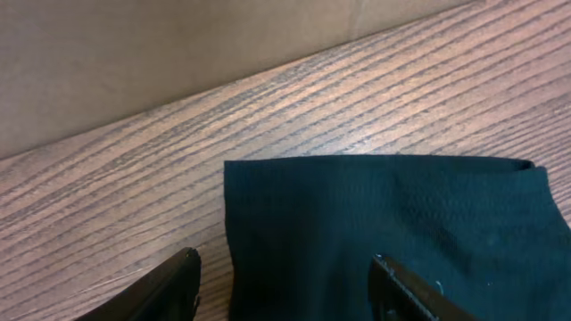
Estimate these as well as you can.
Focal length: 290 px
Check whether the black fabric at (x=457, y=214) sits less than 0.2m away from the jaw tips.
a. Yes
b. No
a.
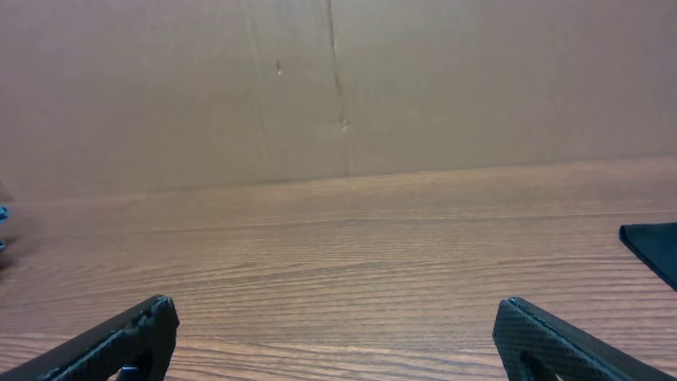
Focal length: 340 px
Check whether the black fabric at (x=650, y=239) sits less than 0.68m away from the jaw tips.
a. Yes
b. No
a.
